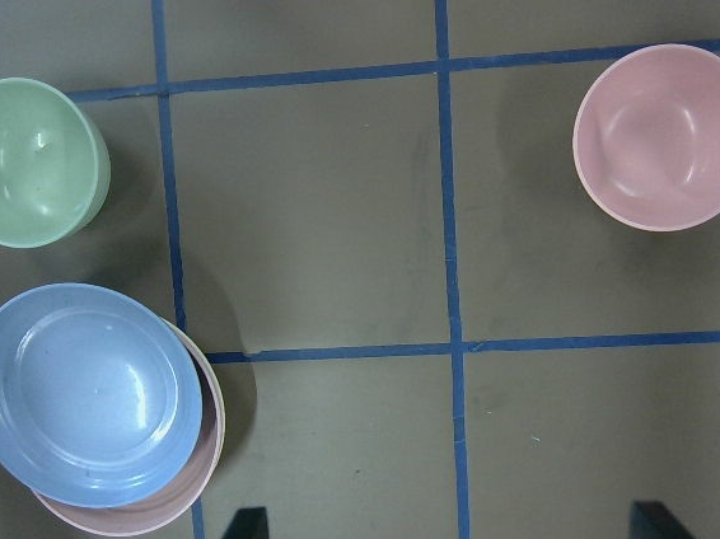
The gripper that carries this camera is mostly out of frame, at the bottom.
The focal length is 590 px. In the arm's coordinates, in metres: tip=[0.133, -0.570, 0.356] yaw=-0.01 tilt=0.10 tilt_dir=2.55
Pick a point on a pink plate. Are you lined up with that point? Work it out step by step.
Pink plate: pixel (667, 143)
Spot straight below the gripper: (450, 354)
Gap right in the picture ≈ 0.178 m
Gap up in the picture ≈ 0.175 m
Picture right, in the arm's axes = (cos(yaw), sin(yaw)) = (cos(-0.01), sin(-0.01)) = (1.000, -0.010)
Picture up, in the arm's axes = (-sin(yaw), cos(yaw)) = (0.010, 1.000)
Move = gap right * picture right + gap up * picture up = 0.178 * (1.000, -0.010) + 0.175 * (0.010, 1.000) = (0.180, 0.173) m
Goal = tip + move = (0.133, -0.570) + (0.180, 0.173) = (0.313, -0.397) m
Length of the move = sqrt(0.180^2 + 0.173^2) = 0.250 m
Lined up (within 0.02 m)? 0.250 >= 0.02, so no
